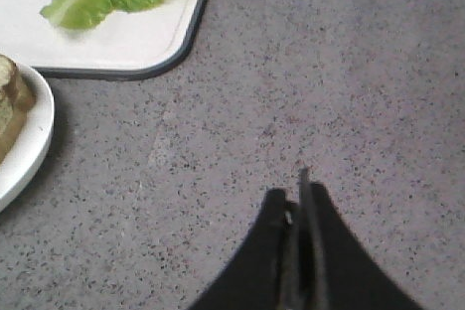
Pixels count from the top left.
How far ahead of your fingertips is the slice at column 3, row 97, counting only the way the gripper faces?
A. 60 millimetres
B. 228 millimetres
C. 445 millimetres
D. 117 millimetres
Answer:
B. 228 millimetres
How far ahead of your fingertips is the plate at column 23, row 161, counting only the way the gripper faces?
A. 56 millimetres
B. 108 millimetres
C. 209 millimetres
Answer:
C. 209 millimetres
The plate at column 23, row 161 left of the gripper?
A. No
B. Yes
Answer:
B. Yes
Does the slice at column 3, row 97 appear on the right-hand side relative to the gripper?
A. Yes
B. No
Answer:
B. No
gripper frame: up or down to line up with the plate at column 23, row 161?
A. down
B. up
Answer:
A. down
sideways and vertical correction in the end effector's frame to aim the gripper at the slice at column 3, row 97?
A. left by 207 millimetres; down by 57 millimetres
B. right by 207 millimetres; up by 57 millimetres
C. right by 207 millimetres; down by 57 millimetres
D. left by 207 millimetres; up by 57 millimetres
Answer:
A. left by 207 millimetres; down by 57 millimetres
